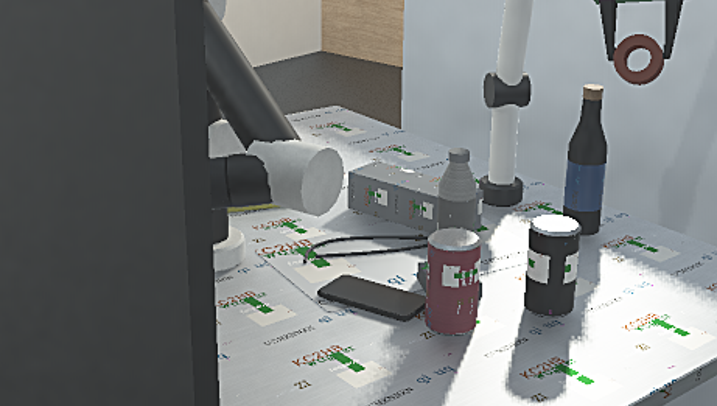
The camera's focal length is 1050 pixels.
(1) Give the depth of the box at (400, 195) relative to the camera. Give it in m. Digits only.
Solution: 1.63
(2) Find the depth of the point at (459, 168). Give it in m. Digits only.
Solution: 1.47
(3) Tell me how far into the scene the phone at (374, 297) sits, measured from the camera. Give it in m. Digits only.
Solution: 1.38
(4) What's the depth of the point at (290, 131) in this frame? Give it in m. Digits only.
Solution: 1.22
